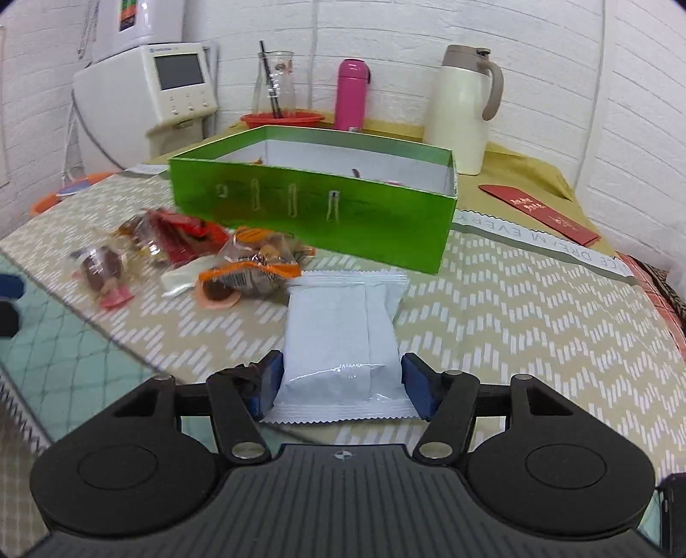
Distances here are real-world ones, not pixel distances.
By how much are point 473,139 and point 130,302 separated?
1.947 ft

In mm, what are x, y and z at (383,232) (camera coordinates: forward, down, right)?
(252, -37, 31)

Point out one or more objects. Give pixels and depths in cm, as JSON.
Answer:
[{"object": "table", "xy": [535, 309], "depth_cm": 23.2}, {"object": "pale blue sachet", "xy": [343, 335], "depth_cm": 14.4}, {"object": "red envelope", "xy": [540, 212], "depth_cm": 43.5}, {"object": "green cardboard box", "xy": [312, 210], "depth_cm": 26.0}, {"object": "small screen", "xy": [178, 81], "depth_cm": 60.0}]

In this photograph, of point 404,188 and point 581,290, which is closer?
point 404,188

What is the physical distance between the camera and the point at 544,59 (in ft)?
1.53

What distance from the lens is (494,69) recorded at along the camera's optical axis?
42.1cm

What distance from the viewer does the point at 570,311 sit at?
0.758 feet

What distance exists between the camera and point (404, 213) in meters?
0.24

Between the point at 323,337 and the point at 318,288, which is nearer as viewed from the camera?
the point at 323,337

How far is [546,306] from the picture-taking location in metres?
0.24

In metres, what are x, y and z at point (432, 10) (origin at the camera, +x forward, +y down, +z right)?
(0.491, -0.582, 0.190)

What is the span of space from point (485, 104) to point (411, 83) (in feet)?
0.64

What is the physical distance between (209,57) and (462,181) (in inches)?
29.48

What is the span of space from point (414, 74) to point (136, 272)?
0.66 meters

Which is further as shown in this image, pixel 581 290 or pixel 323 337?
pixel 581 290

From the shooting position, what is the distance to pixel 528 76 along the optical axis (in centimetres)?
50.3

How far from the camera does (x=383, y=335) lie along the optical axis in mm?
144

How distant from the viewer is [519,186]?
1.829ft
